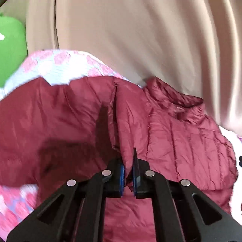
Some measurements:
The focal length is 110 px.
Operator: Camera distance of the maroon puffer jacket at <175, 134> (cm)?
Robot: 21.9 cm
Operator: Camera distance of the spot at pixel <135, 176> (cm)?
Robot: 7.7 cm
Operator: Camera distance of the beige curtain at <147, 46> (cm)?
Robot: 24.7 cm
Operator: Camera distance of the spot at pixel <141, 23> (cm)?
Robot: 20.0 cm
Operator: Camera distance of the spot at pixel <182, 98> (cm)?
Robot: 26.4 cm
